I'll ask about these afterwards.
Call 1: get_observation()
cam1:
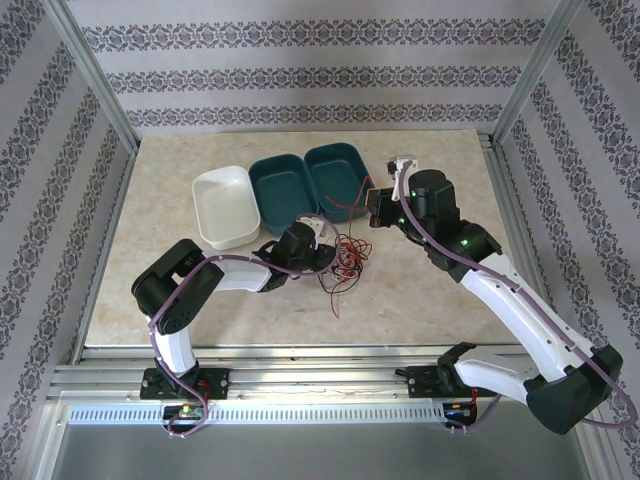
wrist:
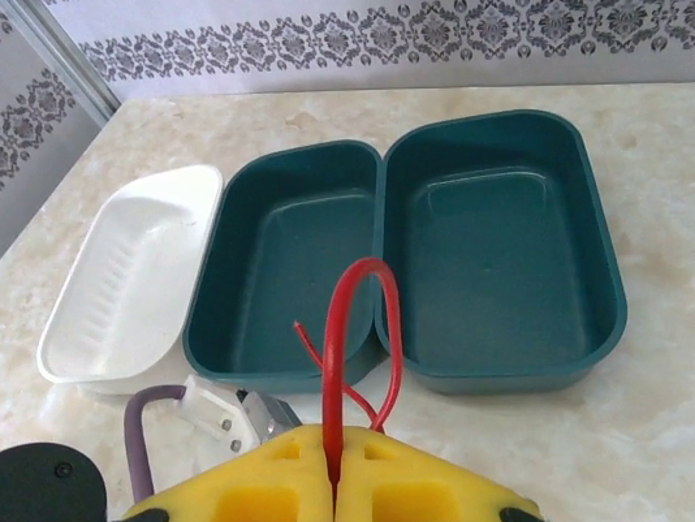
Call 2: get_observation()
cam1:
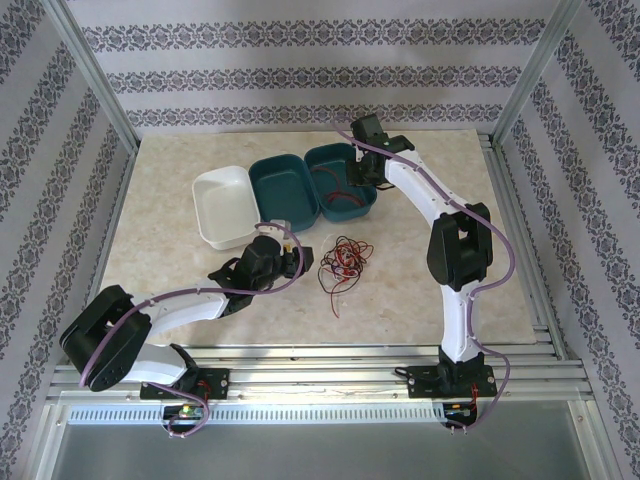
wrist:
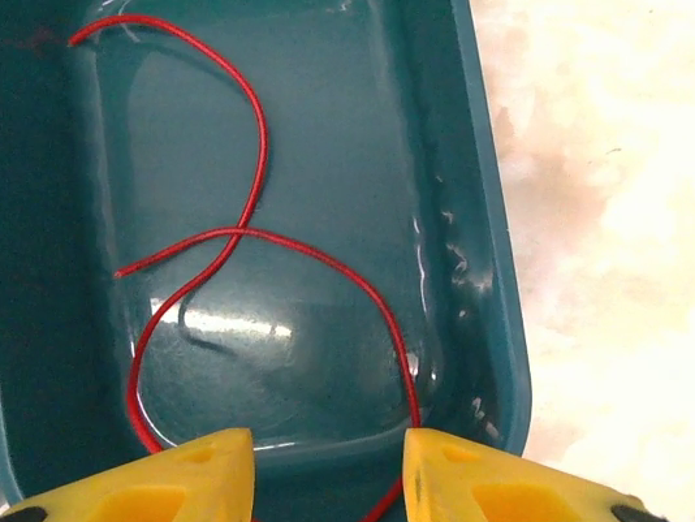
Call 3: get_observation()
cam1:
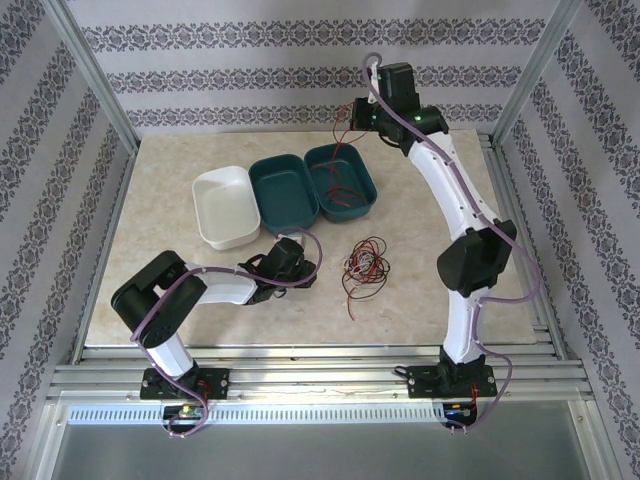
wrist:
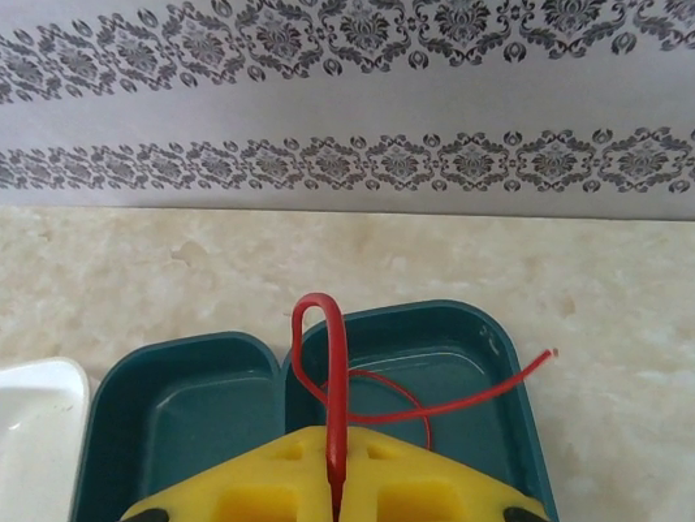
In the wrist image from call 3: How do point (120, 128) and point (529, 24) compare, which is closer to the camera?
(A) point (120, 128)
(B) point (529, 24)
(B)
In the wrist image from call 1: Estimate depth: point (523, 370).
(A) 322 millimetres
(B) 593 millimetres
(A)
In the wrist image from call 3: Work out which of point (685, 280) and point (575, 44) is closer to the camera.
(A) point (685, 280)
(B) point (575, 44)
(B)
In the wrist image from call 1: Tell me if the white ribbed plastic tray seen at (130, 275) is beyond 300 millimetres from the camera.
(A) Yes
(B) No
(A)
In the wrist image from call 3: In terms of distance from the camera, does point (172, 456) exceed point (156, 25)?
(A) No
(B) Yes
(B)
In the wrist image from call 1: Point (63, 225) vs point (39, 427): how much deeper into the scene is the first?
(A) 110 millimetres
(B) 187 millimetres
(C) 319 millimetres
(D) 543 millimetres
(B)
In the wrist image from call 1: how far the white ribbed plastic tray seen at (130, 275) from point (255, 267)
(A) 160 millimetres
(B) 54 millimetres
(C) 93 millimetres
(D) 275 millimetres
(A)
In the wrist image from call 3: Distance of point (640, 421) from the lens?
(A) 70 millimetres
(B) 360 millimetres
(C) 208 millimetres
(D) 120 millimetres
(B)
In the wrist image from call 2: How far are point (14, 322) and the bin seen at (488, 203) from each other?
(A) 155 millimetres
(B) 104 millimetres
(A)
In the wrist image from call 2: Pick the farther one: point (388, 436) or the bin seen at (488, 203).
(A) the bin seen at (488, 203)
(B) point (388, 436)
(B)
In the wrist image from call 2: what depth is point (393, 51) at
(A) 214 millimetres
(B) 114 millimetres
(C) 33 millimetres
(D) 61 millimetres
(A)
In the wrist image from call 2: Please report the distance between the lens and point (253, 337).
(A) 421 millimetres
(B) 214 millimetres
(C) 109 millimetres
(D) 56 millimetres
(B)
